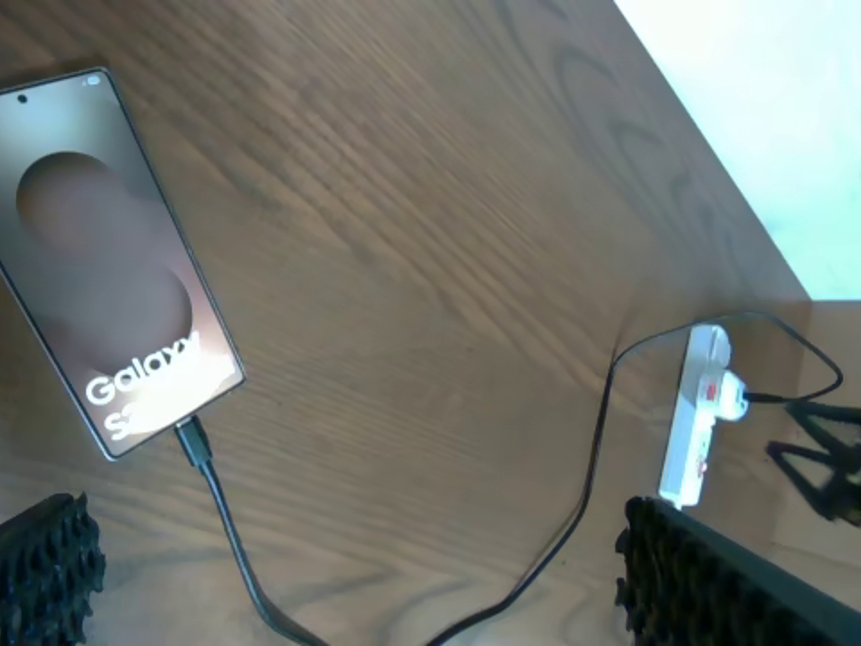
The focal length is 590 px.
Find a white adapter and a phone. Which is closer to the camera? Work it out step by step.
White adapter: pixel (711, 388), depth ~ 63.7 cm
Phone: pixel (33, 144), depth ~ 23.8 cm
Comparison: 23.8 < 63.7
Closer: phone
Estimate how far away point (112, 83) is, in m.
0.256
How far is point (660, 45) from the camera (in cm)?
57.7
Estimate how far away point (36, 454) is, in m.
0.252
